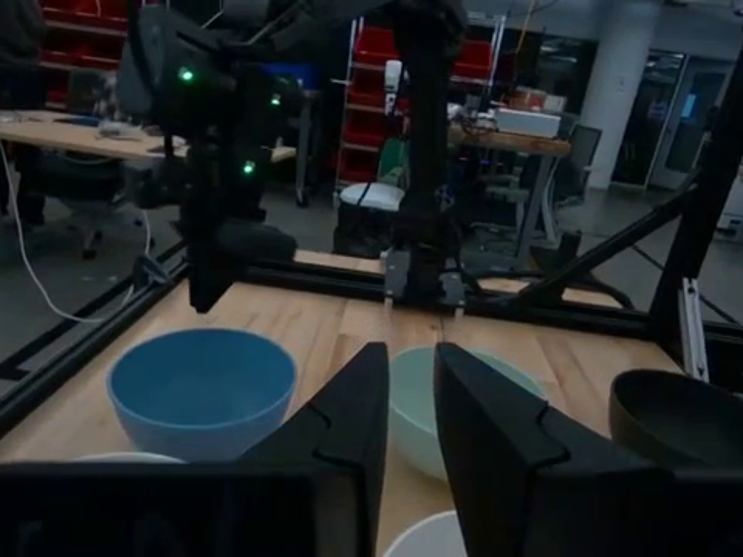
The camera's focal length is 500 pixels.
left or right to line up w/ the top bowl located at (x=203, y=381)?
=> left
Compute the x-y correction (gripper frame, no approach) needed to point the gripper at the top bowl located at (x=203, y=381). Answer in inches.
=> 6.8 left / 7.7 down
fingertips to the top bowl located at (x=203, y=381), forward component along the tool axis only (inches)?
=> 12.6
